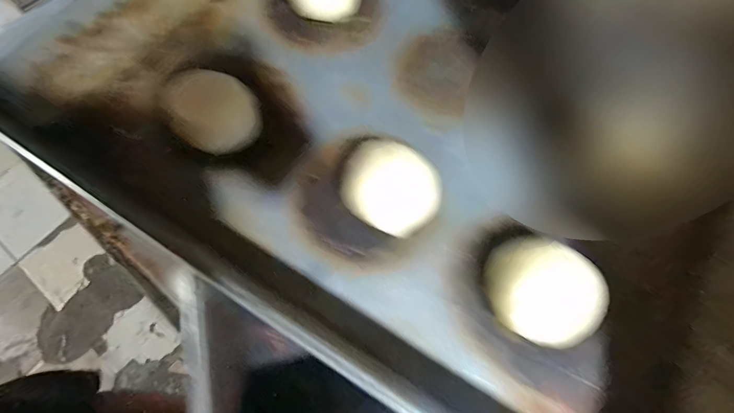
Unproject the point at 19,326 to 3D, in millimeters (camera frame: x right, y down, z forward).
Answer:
(-1359, 469, 1285)

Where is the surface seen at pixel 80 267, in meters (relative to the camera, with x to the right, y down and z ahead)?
(-1.174, 0.252, 1.347)

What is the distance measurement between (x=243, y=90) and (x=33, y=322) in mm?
1732

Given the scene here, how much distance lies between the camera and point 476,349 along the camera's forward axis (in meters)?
0.187

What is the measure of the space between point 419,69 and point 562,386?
0.739 feet

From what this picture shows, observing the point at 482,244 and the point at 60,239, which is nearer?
the point at 482,244

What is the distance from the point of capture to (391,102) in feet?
0.823

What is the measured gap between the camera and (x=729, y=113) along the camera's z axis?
236mm

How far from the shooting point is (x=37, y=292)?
4.373ft

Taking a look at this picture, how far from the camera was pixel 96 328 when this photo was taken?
130.6cm

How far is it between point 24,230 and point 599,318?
208.3cm

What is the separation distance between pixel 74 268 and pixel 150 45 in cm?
155.8

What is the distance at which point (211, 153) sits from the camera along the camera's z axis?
21.4 centimetres

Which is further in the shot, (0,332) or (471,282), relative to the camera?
(0,332)

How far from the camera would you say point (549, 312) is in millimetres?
173

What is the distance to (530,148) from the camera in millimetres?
227

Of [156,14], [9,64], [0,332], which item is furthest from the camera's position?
[0,332]

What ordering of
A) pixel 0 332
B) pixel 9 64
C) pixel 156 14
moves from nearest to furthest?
1. pixel 9 64
2. pixel 156 14
3. pixel 0 332

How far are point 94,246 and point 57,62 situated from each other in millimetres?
1516

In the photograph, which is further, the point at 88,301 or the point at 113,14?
the point at 88,301

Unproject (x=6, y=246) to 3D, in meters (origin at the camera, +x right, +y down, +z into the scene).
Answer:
(-1.567, 0.174, 1.428)

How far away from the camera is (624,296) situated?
196mm

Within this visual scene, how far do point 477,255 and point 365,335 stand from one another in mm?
90
